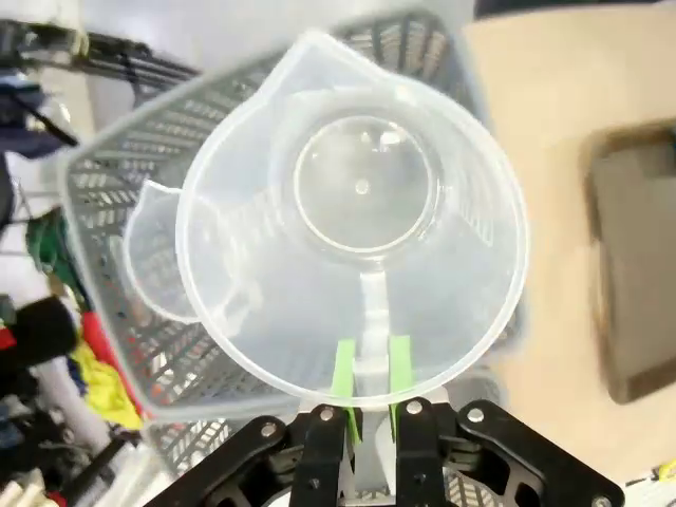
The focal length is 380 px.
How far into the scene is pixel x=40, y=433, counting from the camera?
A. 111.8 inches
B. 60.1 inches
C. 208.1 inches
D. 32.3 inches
B
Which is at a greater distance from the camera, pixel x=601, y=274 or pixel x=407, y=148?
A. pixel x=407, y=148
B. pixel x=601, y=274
B
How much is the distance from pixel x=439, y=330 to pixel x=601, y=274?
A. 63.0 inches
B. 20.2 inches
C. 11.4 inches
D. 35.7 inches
C
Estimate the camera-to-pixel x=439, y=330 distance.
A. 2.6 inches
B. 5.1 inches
B
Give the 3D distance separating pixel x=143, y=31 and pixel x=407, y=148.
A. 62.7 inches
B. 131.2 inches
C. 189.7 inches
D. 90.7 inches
A
